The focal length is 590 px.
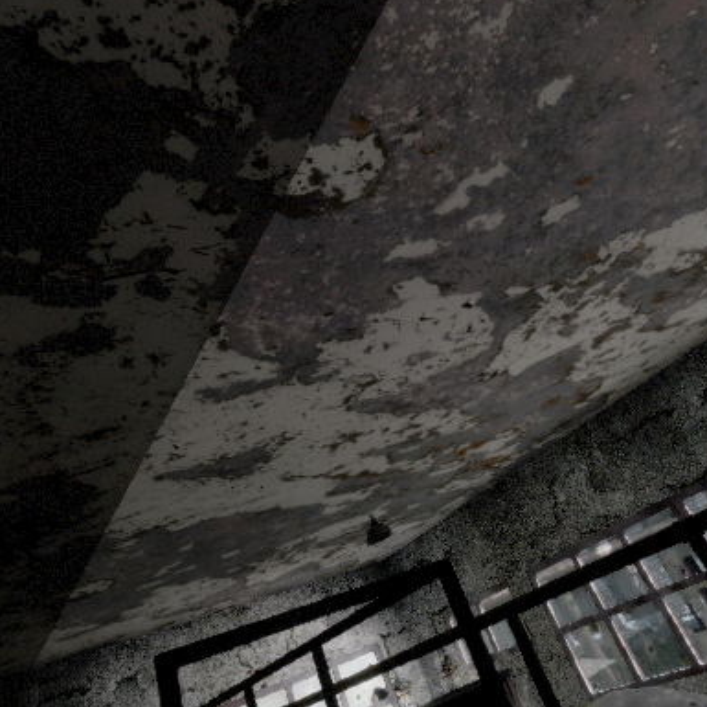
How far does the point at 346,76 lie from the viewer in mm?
2881

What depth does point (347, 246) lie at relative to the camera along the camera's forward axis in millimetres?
4191

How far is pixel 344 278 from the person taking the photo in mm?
4527

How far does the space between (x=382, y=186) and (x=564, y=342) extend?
4739 mm

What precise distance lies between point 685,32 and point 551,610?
40.9ft

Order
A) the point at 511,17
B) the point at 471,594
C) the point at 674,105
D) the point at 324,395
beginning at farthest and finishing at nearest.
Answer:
the point at 471,594
the point at 324,395
the point at 674,105
the point at 511,17

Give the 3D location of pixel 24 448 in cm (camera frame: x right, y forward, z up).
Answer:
(-274, 505, -76)

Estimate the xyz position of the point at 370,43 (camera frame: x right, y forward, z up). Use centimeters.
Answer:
(8, 276, 156)

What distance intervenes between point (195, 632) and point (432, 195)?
45.1 feet

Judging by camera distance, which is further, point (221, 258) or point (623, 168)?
point (623, 168)

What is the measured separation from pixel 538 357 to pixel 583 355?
1.01 m

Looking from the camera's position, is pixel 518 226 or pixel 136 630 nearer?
pixel 518 226

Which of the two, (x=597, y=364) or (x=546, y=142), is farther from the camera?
(x=597, y=364)

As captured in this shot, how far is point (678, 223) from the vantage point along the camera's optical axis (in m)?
5.82

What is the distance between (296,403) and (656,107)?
4.21 meters

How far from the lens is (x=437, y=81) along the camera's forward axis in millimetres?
3129

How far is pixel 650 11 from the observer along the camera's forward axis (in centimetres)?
322

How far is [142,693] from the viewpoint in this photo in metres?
13.7

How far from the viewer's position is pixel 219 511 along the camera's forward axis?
27.7ft

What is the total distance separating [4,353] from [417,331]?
351 cm

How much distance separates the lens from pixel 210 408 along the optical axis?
222 inches

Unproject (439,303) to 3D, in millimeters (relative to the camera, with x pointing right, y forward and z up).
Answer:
(804, 5476, 486)

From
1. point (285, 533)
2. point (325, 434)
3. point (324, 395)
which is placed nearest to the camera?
point (324, 395)
